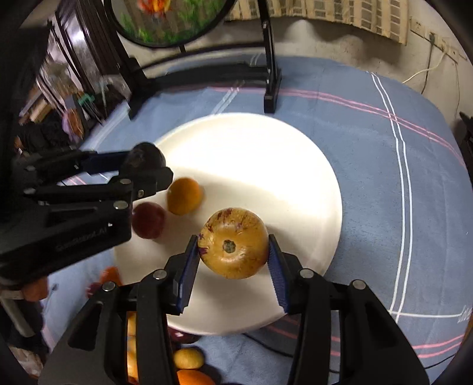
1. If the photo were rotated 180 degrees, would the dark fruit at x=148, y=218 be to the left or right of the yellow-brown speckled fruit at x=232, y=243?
right
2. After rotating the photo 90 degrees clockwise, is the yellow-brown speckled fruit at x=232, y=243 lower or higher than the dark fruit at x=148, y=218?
lower
